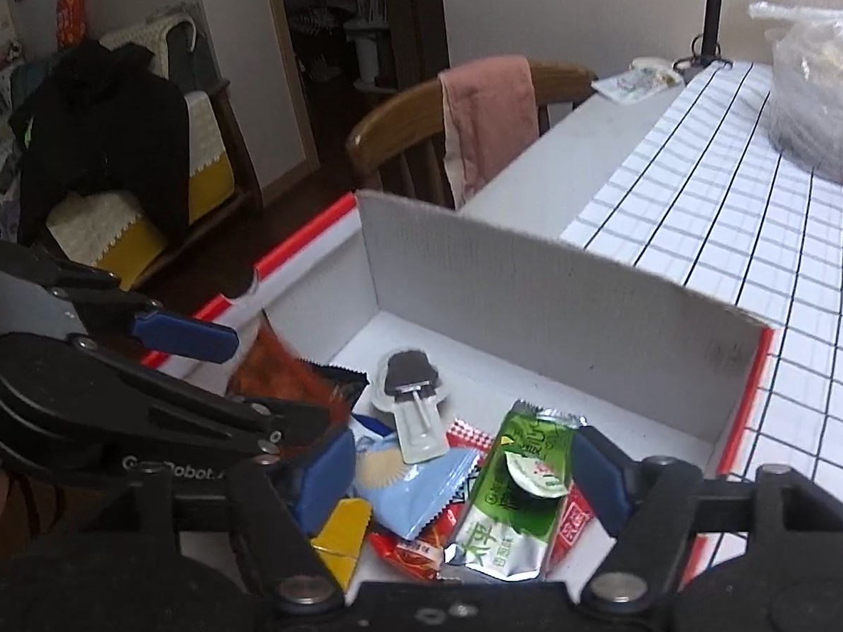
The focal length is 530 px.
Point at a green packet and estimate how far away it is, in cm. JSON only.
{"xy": [505, 536], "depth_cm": 22.4}
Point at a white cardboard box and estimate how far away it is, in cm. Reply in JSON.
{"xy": [517, 317], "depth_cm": 34.0}
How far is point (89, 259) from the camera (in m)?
1.33
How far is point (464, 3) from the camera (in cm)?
106.4
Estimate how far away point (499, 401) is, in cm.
34.8
